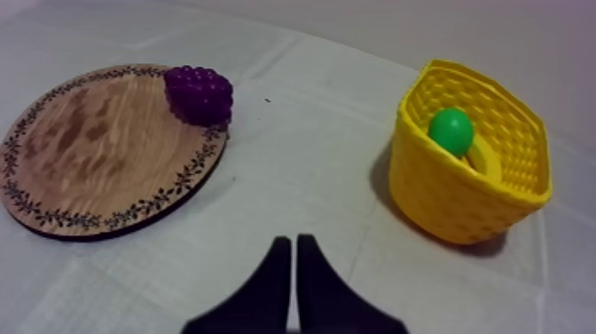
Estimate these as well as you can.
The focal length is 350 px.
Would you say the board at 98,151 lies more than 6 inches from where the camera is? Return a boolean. True
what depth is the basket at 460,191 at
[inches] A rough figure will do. About 11 inches
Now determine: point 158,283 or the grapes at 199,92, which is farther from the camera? The grapes at 199,92
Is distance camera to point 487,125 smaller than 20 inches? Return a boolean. True
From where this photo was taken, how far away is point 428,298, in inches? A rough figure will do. About 11 inches
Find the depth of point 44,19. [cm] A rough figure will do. About 57 centimetres
